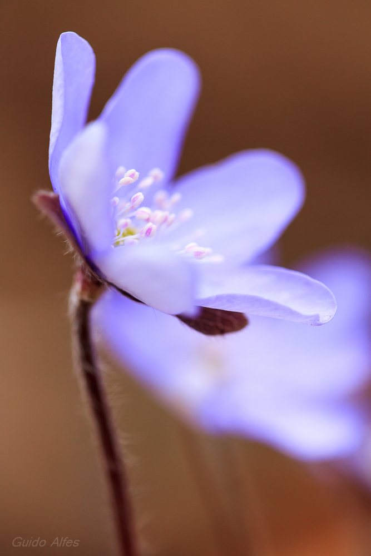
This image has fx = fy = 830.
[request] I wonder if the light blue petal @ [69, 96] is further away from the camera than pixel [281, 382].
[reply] No.
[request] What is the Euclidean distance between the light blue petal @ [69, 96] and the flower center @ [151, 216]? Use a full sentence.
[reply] Between the light blue petal @ [69, 96] and the flower center @ [151, 216], the distance is 1.2 cm.
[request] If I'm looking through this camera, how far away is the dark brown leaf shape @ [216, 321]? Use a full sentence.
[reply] The estimated depth of the dark brown leaf shape @ [216, 321] from the camera is 5.6 cm.
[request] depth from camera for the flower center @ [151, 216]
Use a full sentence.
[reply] Looking through the camera, the flower center @ [151, 216] is about 6.3 cm away.
